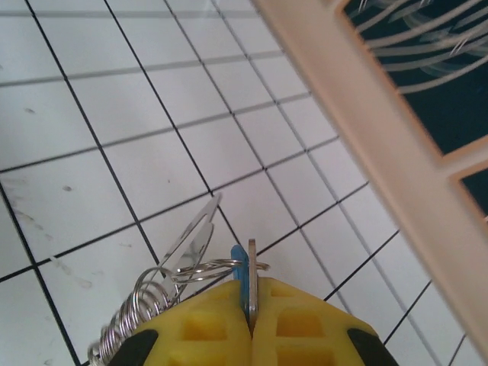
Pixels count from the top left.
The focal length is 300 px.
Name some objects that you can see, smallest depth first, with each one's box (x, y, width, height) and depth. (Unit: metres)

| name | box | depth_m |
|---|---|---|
| metal spring coil | [88, 259, 153, 107] | 0.303 |
| beige plastic tray | [255, 0, 233, 359] | 0.513 |

